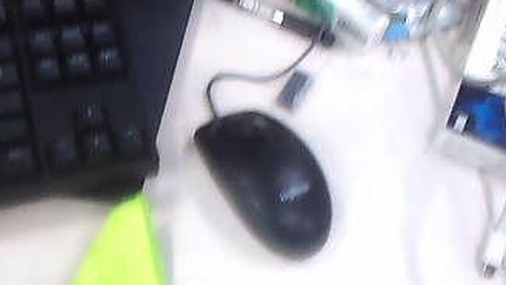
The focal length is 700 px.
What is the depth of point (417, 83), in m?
0.526
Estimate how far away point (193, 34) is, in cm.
53.0
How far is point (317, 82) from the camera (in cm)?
51.5
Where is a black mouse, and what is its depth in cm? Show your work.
Location: (272, 181)
Endpoints: (228, 115), (319, 247)
Apparent size = sqrt((319 - 228)^2 + (247 - 115)^2) = 160 px
True size: about 10.1 cm
Depth = focal length * true size / apparent size = 700 * 10.1 / 160 = 44.2 cm
